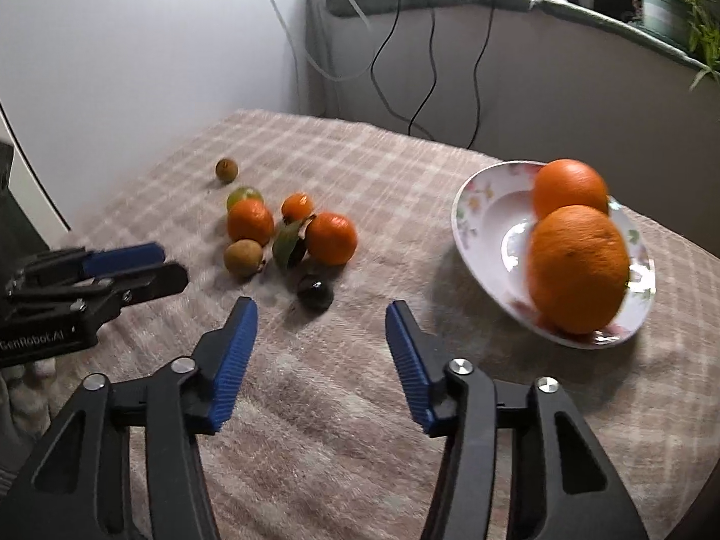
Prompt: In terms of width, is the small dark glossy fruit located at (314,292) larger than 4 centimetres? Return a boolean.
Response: False

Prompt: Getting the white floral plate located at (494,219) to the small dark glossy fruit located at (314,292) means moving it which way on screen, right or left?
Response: Left.

